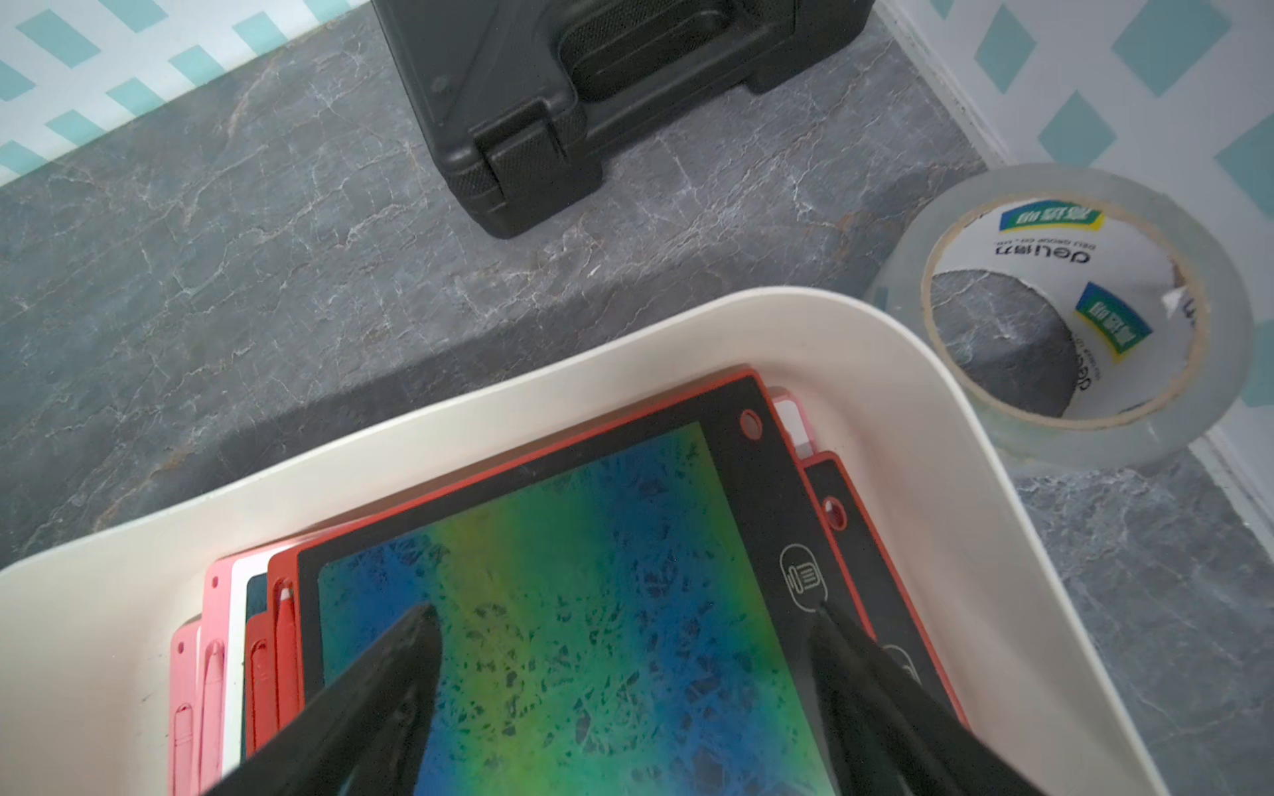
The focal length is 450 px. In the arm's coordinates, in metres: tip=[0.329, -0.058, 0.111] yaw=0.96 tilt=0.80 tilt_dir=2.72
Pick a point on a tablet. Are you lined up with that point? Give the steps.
Tablet: pixel (626, 570)
Going straight down, the gripper lands at: (666, 604)
Gap right in the picture ≈ -0.015 m
Gap up in the picture ≈ 0.010 m
Picture right, in the arm's axes = (cos(yaw), sin(yaw)) = (cos(0.96), sin(0.96)) = (0.574, 0.819)
Picture up, in the arm's axes = (-sin(yaw), cos(yaw)) = (-0.819, 0.574)
Move = gap right · picture right + gap up · picture up = -0.015 · (0.574, 0.819) + 0.010 · (-0.819, 0.574) = (-0.017, -0.007) m
Target = tip + move = (0.329, -0.058) + (-0.017, -0.007) = (0.312, -0.065) m
Distance to move = √((-0.017)² + (-0.007)²) = 0.018 m
Lined up (within 0.02 m)? 0.018 < 0.02, so yes
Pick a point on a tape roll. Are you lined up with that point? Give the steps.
Tape roll: pixel (1130, 269)
Going straight down, the gripper lands at: (666, 604)
Gap right in the picture ≈ 0.170 m
Gap up in the picture ≈ 0.107 m
Picture right, in the arm's axes = (cos(yaw), sin(yaw)) = (cos(0.96), sin(0.96)) = (0.574, 0.819)
Picture up, in the arm's axes = (-sin(yaw), cos(yaw)) = (-0.819, 0.574)
Move = gap right · picture right + gap up · picture up = 0.170 · (0.574, 0.819) + 0.107 · (-0.819, 0.574) = (0.010, 0.201) m
Target = tip + move = (0.329, -0.058) + (0.010, 0.201) = (0.339, 0.143) m
Distance to move = √(0.010² + 0.201²) = 0.201 m
Lined up (within 0.02 m)? 0.201 ≥ 0.02, so no
